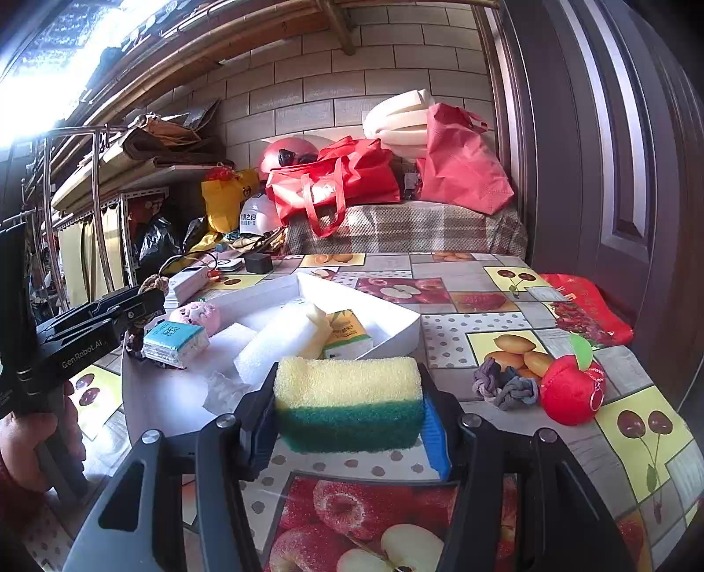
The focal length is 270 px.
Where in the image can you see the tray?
[396,328]

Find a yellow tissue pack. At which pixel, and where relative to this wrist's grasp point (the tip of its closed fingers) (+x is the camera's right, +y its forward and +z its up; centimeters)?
(348, 335), offset (-0.1, 15.2, -0.1)

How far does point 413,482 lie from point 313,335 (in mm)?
155

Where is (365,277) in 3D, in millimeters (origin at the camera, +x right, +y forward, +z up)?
(34, 533, 42)

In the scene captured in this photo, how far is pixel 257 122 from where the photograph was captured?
1.000 meters

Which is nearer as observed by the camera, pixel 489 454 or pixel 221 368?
pixel 489 454

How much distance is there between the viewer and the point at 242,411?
0.079m

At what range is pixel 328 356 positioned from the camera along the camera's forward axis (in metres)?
0.268

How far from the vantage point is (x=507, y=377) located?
0.210 metres

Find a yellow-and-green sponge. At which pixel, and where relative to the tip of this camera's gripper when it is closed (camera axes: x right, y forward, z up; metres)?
[348,403], offset (-0.001, -0.038, 0.000)

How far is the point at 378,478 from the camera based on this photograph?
15.5 cm

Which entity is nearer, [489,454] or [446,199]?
[489,454]

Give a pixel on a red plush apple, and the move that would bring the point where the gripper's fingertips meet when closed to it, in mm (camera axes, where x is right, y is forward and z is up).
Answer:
[572, 392], offset (177, 22, -38)

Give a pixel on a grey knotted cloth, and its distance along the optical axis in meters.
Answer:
(506,387), 0.188 meters

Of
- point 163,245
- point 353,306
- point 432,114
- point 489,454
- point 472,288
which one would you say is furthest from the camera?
point 163,245

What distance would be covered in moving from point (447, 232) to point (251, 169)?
33.72 inches

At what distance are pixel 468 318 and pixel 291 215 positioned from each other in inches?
24.73

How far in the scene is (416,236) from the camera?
74.0cm

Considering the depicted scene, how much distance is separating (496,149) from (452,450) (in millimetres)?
1043

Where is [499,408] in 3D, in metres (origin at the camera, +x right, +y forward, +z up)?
(0.129, 0.194, -0.094)

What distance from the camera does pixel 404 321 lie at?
0.990 feet

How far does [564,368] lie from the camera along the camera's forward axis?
0.552 ft

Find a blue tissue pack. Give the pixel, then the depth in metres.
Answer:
(176, 341), 0.234 metres
